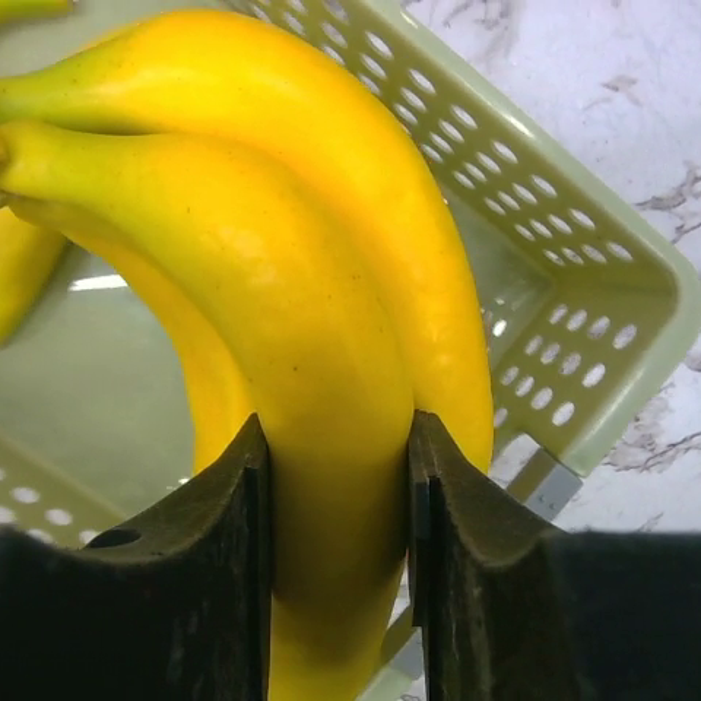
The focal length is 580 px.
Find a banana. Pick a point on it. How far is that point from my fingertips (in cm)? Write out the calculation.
Where the fingertips would meet: pixel (347, 423), depth ≈ 14.9 cm
Banana: pixel (251, 249), depth ≈ 10.7 cm
Forward = object depth - fingertip depth = 10.7 - 14.9 = -4.2 cm
Right of the fingertips ≈ -1.6 cm
Down from the fingertips ≈ -3.8 cm
Total distance = √(forward² + right² + down²) = √((-4.2)² + (-1.6)² + (-3.8)²) = 5.9 cm
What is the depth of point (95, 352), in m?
0.231
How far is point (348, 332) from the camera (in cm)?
11.2
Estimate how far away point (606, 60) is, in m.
0.228
